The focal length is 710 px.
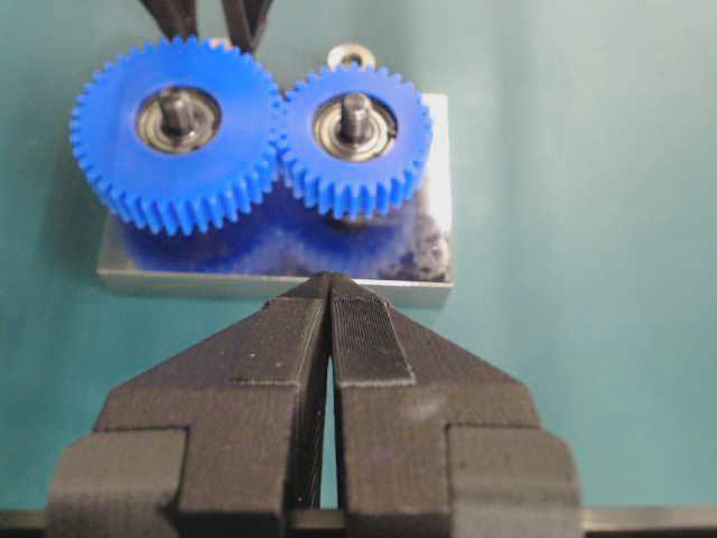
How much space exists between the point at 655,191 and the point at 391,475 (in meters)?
0.309

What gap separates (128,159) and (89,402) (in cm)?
10.1

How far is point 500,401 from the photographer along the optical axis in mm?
84

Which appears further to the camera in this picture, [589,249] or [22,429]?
[589,249]

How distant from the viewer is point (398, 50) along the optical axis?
14.89 inches

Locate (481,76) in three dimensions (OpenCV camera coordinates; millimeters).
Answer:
(71, -98, 372)

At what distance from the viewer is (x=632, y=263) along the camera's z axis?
1.064 ft

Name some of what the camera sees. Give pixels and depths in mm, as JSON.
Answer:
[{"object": "small metal base plate", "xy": [439, 168], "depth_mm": 323}]

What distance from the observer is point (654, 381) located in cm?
30.0

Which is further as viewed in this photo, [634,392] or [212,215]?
[634,392]

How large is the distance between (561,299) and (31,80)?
28.5 cm

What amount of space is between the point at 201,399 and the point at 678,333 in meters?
0.278

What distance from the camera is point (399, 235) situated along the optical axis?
30.6 cm

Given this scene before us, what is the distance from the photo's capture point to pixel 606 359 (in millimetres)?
304

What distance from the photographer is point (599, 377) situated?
0.985 ft

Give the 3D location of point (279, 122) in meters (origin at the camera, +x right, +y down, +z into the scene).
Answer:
(-0.026, -0.056, 0.279)

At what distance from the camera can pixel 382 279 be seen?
296 millimetres

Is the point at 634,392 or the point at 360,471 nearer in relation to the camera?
the point at 360,471
